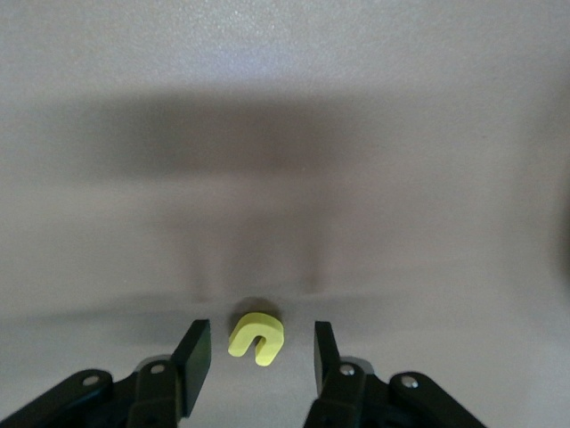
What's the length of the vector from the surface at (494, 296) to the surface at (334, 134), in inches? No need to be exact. 5 inches.
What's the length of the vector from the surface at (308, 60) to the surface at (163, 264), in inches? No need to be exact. 4 inches.
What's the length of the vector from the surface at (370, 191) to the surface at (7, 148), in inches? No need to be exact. 6 inches.
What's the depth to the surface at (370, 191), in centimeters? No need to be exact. 15 centimeters.
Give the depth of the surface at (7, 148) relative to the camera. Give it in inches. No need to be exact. 5 inches.
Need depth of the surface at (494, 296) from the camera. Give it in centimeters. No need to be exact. 17 centimeters.
